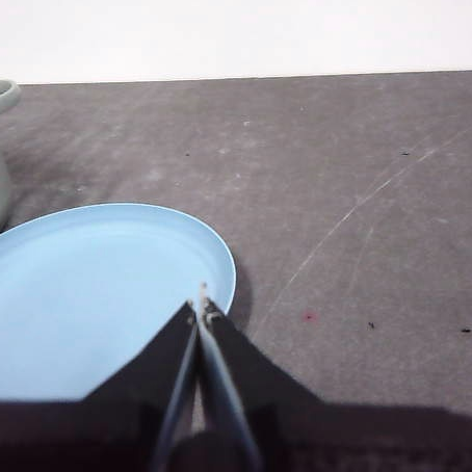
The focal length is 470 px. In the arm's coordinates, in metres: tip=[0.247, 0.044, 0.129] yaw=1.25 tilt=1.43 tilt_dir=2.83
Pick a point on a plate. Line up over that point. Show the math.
Plate: at (56, 303)
Going straight down, the gripper lands: below the picture
Error right in the picture ≈ -0.103 m
Error up in the picture ≈ 0.147 m
Picture right, in the arm's axes = (cos(yaw), sin(yaw)) = (cos(1.25), sin(1.25)) = (0.315, 0.949)
Picture up, in the arm's axes = (-sin(yaw), cos(yaw)) = (-0.949, 0.315)
Move = error right * picture right + error up * picture up = -0.103 * (0.315, 0.949) + 0.147 * (-0.949, 0.315) = (-0.172, -0.051) m
Goal = tip + move = (0.247, 0.044) + (-0.172, -0.051) = (0.075, -0.007) m
Length of the move = sqrt((-0.172)^2 + (-0.051)^2) = 0.179 m
Lined up already (within 0.02 m)? 0.179 >= 0.02, so no
